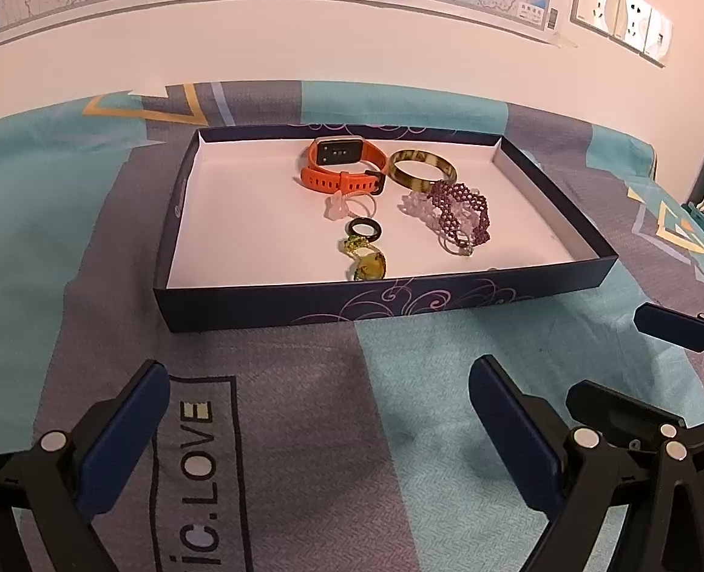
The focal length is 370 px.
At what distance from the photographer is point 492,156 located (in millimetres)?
354

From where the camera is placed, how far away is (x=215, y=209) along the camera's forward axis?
0.245 metres

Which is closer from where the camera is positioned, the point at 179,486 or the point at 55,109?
the point at 179,486

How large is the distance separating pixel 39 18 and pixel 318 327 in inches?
17.09

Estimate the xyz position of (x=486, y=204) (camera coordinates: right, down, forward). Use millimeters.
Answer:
(105, -61, 270)

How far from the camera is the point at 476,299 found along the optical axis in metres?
0.207

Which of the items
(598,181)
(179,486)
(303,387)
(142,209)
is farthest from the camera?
(598,181)

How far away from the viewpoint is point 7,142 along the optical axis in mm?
269

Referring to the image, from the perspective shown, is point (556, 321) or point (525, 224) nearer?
point (556, 321)

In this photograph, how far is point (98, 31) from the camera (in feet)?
0.819

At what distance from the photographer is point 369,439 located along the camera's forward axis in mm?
154

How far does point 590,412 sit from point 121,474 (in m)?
0.160

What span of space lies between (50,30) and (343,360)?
1.442 ft

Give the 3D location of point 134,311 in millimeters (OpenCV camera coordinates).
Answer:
(-117, 16, 178)

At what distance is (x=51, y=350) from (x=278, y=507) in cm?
14.2

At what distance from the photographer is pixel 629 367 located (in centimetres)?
19.3

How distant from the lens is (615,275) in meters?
0.257

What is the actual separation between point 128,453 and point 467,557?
0.437 ft

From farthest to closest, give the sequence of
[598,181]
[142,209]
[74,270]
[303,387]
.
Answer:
[598,181] > [142,209] > [74,270] > [303,387]

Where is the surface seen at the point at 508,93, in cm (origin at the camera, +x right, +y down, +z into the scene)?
(20.6, -23.9, 39.8)

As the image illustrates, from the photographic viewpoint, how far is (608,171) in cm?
41.6

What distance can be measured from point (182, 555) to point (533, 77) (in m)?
0.553

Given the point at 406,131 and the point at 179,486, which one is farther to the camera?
the point at 406,131
